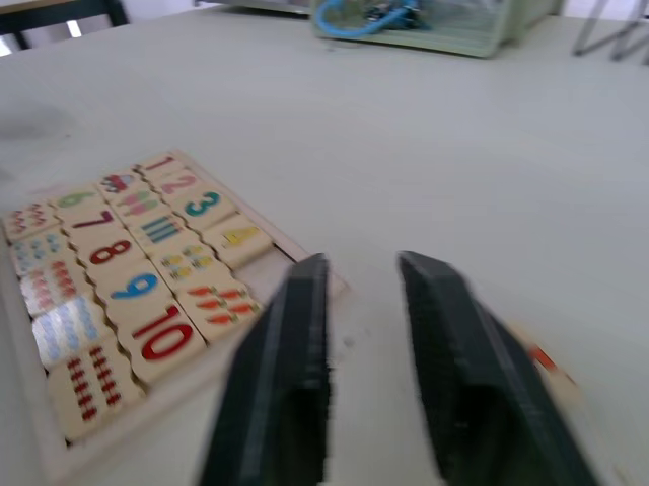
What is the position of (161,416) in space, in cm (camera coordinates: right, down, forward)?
(-5.9, 6.3, 14.3)

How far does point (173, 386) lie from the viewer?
0.15 m

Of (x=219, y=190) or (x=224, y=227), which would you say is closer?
(x=224, y=227)

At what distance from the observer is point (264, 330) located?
7.1cm

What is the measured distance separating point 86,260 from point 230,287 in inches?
3.34

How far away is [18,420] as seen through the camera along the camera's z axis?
5.73 inches

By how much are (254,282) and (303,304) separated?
0.12 metres

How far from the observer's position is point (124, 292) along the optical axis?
0.19 m

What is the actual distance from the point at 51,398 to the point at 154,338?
0.04 meters

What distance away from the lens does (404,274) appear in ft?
0.33

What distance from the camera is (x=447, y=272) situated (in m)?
0.08

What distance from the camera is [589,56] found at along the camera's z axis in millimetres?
401

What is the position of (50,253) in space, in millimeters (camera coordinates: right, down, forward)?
(-149, 6, 214)

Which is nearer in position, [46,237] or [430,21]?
[46,237]

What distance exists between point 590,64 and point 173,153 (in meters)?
0.40

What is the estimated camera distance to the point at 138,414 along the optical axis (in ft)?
0.47

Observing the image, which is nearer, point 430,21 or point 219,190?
point 219,190
